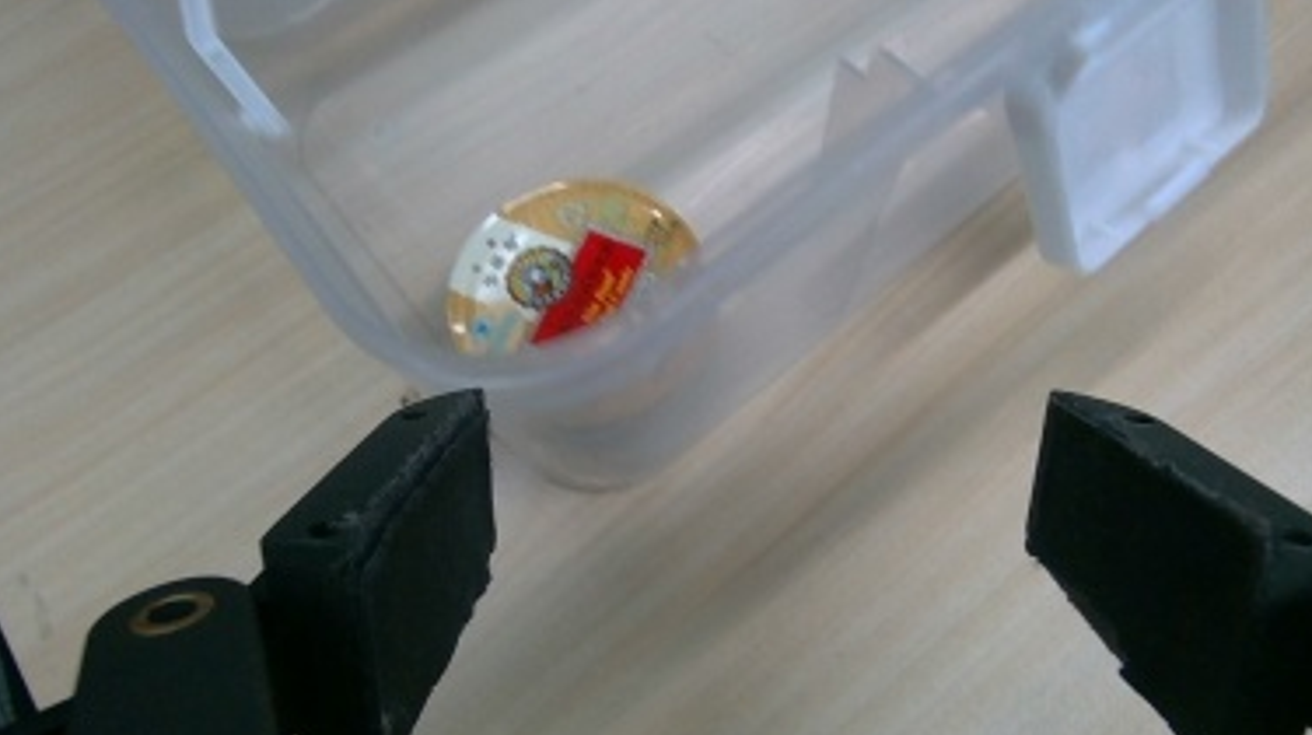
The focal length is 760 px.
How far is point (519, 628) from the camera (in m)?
0.198
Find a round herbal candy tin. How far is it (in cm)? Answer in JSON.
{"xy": [579, 243], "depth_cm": 20.5}
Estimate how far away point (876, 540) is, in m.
0.203
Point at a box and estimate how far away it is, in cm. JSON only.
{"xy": [823, 99], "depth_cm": 25.1}
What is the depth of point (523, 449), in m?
0.212
